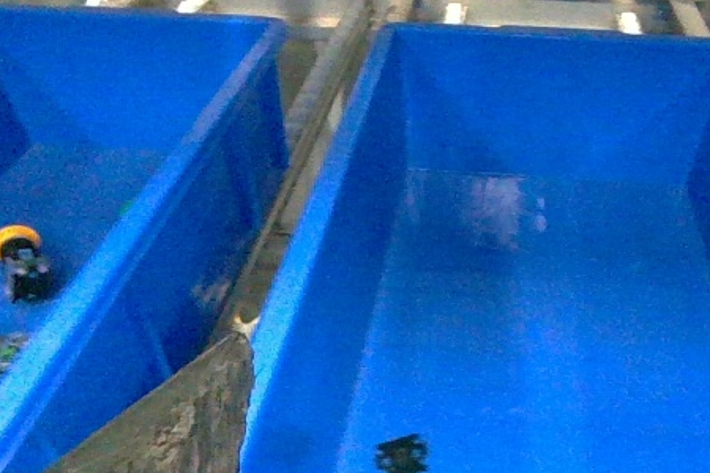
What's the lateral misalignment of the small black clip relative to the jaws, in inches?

Left: 1.6 in.

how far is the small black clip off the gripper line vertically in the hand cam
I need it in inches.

Down: 11.9 in.

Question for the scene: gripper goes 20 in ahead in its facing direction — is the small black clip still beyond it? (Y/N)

N.

